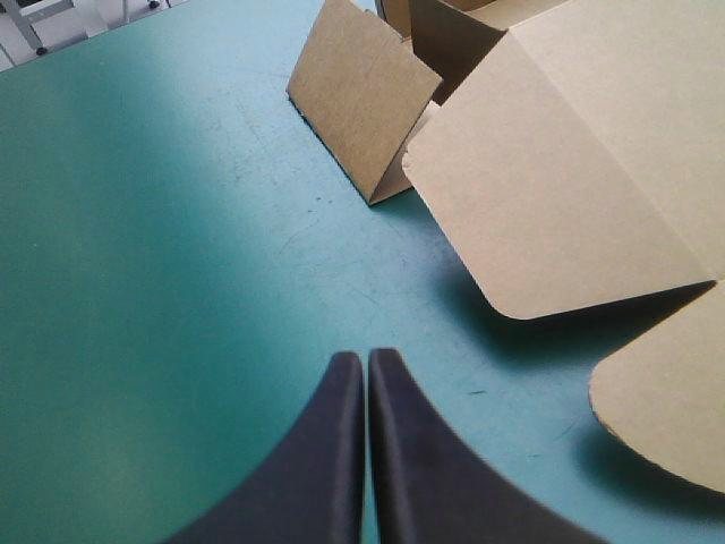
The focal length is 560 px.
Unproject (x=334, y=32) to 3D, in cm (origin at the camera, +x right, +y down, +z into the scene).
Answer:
(-1.9, -17.3, 45.8)

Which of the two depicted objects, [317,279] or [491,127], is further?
[317,279]

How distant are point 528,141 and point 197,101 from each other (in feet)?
1.19

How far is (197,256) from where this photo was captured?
1.331ft

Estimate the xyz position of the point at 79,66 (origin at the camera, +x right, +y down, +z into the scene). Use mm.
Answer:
(-318, -203, 647)

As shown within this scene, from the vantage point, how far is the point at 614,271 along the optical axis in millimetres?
261

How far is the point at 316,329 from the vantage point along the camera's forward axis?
0.34m

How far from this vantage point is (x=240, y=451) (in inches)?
11.87

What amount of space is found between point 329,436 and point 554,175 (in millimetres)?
233

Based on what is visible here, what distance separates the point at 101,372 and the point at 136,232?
0.399 feet

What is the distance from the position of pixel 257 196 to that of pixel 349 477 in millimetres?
376

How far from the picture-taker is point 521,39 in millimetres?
305

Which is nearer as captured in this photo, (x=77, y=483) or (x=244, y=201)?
(x=77, y=483)

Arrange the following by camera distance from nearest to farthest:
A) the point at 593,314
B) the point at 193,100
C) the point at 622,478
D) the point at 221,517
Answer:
the point at 221,517 → the point at 622,478 → the point at 593,314 → the point at 193,100

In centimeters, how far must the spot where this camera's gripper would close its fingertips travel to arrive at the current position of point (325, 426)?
3.5

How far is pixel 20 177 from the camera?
1.703 ft

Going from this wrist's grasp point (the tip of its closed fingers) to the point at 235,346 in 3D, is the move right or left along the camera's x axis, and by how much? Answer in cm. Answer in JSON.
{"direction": "left", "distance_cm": 7.8}

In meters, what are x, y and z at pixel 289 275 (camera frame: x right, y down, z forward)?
(-0.046, 0.022, 0.376)

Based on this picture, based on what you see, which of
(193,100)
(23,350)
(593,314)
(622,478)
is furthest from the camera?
(193,100)

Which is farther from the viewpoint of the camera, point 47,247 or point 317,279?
point 47,247

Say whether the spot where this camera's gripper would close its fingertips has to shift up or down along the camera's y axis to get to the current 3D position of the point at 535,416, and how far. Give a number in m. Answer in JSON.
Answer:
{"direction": "down", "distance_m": 0.055}

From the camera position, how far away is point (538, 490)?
0.856 feet

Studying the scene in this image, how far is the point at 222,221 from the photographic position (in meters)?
0.42

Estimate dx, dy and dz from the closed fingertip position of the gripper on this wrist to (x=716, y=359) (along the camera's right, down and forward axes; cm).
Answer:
(14.3, 1.5, 10.8)

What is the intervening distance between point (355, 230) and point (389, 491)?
32.1 centimetres

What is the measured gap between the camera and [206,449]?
0.31m

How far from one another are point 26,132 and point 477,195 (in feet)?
1.60
